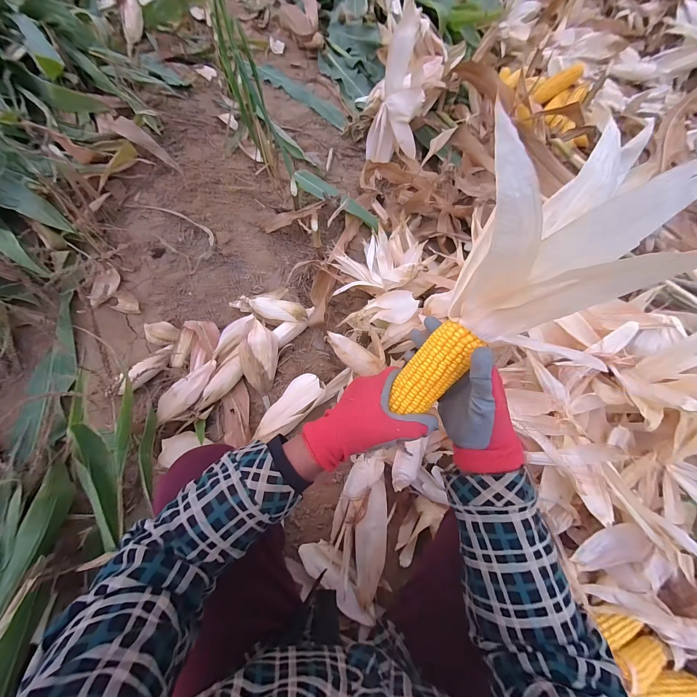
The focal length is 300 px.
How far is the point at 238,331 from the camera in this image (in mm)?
826

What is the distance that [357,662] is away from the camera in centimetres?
28.7

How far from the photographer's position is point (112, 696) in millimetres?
179

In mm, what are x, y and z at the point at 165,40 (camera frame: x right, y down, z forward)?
(-976, -1639, 1577)

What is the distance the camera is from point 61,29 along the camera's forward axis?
4.348 feet

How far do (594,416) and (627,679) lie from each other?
46.6 centimetres

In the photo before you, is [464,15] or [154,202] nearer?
[154,202]

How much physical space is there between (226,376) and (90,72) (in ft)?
5.437

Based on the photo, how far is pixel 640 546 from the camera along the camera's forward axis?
1.821ft

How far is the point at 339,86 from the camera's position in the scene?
1477 mm

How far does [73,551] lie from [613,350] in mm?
1216

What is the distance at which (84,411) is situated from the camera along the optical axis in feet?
2.061

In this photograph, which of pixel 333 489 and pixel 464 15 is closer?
pixel 333 489

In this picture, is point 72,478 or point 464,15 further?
point 464,15

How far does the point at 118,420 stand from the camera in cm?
62.4

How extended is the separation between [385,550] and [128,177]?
5.202 ft

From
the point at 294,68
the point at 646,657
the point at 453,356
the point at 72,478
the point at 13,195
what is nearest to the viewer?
the point at 453,356

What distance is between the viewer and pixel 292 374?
823 millimetres

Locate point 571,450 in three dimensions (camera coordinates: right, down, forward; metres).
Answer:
(0.433, 0.198, 0.575)

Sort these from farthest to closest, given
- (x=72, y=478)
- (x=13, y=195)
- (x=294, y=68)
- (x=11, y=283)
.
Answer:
(x=294, y=68) > (x=13, y=195) > (x=11, y=283) > (x=72, y=478)

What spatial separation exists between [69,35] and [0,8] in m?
0.590

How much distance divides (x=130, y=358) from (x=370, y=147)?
1.187 metres

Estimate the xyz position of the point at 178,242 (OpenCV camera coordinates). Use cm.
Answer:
(-60.2, -37.6, 104.7)
